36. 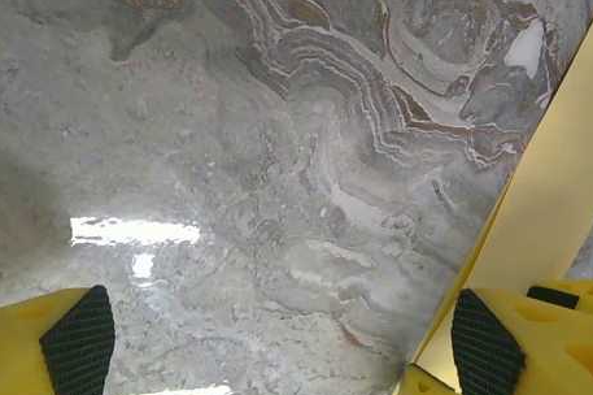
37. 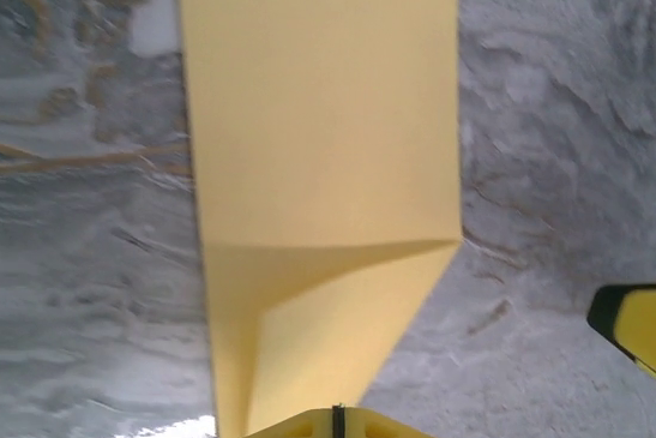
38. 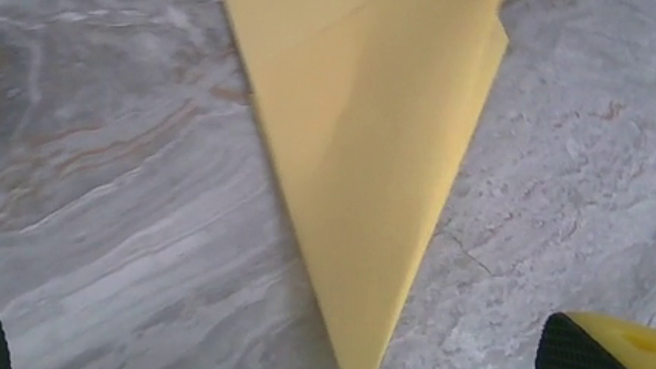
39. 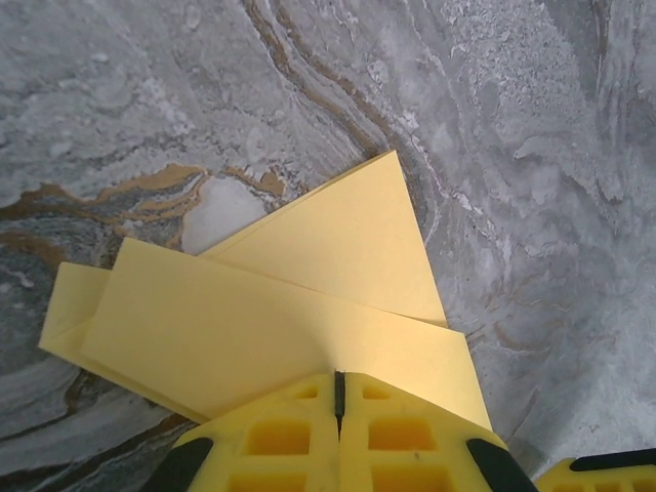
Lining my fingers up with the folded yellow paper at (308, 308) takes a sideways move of 7mm to the left.
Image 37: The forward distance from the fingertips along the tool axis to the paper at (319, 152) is 75mm.
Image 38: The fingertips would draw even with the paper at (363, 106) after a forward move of 75mm.
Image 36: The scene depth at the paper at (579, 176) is 226mm.
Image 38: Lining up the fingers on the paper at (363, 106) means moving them 24mm to the right and 8mm up.
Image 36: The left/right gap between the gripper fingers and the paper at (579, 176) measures 134mm to the right.
